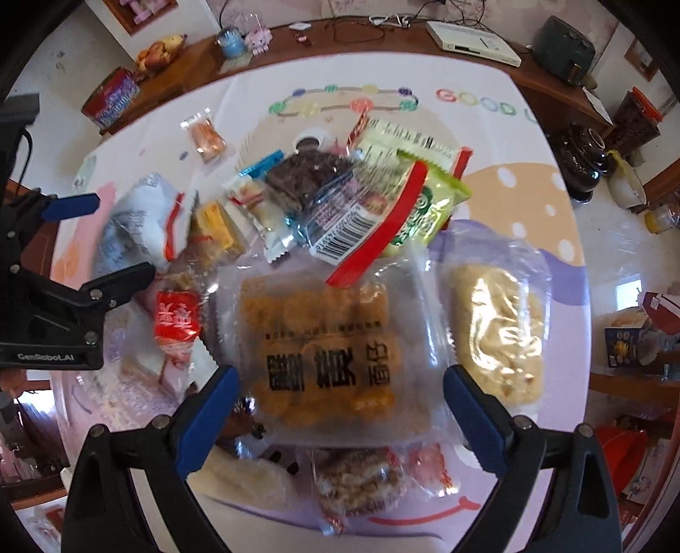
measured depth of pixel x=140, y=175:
19 cm
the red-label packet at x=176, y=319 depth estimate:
12 cm
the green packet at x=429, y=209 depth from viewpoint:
13 cm
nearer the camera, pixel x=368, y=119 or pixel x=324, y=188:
Pixel x=324, y=188
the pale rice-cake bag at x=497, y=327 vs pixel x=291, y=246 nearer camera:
The pale rice-cake bag at x=497, y=327
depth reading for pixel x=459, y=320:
12 cm
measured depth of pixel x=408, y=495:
13 cm
